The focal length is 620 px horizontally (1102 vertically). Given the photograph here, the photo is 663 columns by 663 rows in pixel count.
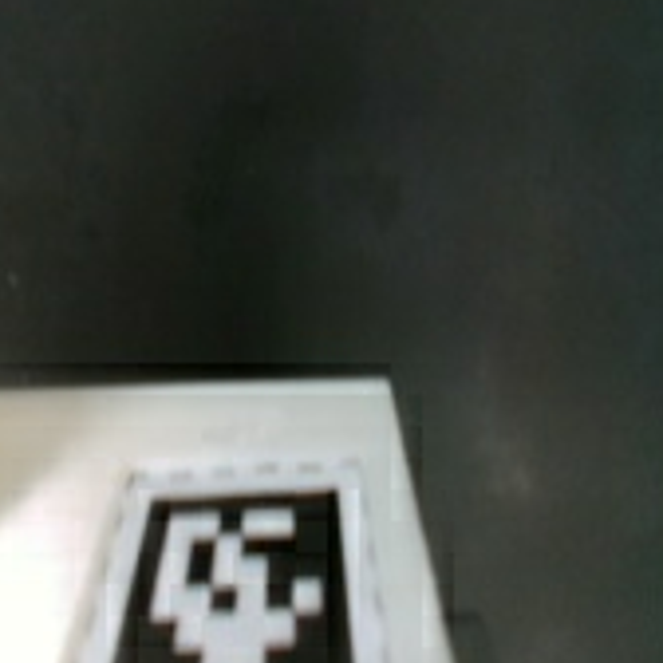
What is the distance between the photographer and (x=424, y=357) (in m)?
0.131

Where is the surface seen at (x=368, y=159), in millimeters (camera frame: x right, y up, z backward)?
(7, 19, -122)

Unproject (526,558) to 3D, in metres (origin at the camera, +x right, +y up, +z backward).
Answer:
(0.044, -0.029, -0.143)

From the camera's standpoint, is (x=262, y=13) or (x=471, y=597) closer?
(x=262, y=13)

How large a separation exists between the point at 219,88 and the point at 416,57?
0.037m

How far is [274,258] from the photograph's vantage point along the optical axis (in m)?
0.125

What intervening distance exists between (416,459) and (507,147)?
0.041 m

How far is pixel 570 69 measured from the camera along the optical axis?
0.395ft

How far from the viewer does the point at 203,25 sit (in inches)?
4.51

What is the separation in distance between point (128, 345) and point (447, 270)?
0.066m

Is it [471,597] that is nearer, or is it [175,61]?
[175,61]

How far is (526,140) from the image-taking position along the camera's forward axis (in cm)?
12.3

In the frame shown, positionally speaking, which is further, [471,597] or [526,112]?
[471,597]

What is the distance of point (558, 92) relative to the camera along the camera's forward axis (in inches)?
4.77

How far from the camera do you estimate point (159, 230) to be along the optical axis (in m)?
0.122

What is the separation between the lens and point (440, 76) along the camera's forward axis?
119 mm

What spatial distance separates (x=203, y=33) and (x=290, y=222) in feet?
0.086

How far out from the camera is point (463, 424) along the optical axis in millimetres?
135

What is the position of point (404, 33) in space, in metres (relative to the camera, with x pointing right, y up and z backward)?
(0.014, 0.031, -0.117)
